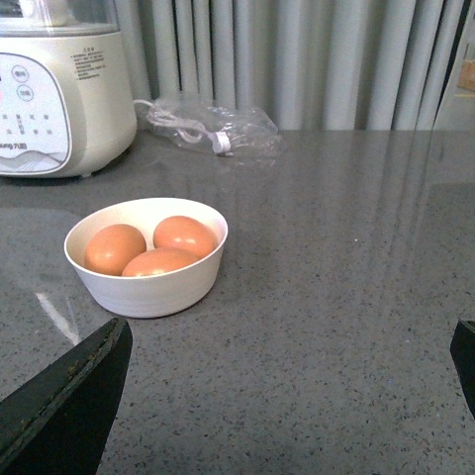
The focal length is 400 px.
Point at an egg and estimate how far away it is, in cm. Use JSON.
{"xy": [117, 242], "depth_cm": 28.8}
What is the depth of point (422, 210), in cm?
43.7
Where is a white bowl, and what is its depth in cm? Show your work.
Position in the image: (154, 296)
Edges: (67, 258), (220, 258)
Apparent size = 220 - 67 = 153 px
Actual size ≈ 10.3 cm
Depth = focal length * actual size / apparent size = 400 * 10.3 / 153 = 26.9 cm
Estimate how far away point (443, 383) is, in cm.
23.3
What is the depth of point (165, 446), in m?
0.20
